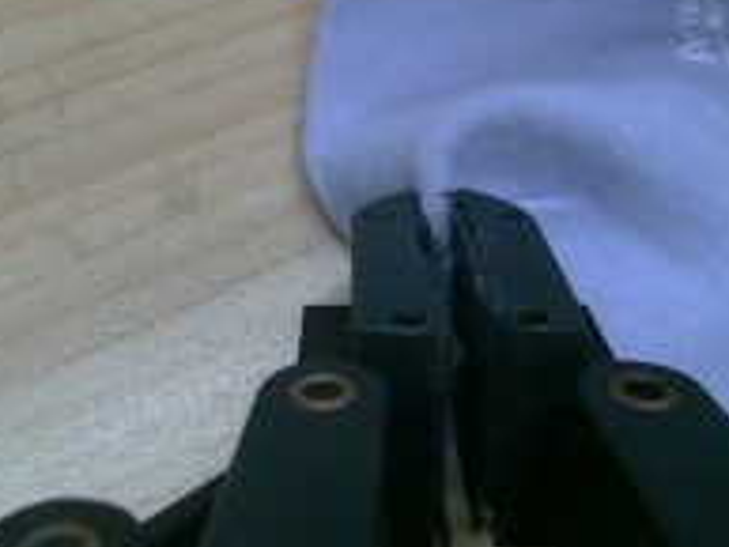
How much extra distance from the camera does the surface at (x=77, y=24) have compared with the surface at (x=470, y=499) in inches? Leave out the unit.
1.7
Compute the depth of the surface at (x=523, y=232) in camera coordinates. Answer in inches. Leave out the unit.
3.5
Please report the distance between the lens and the surface at (x=47, y=205). Answer in inches. Leave out the unit.
4.6
the surface at (x=152, y=277) or the surface at (x=511, y=296) nearer to camera
surface at (x=511, y=296)
What distance separates the surface at (x=617, y=145) from the camera in inches? Leave out the unit.
3.9
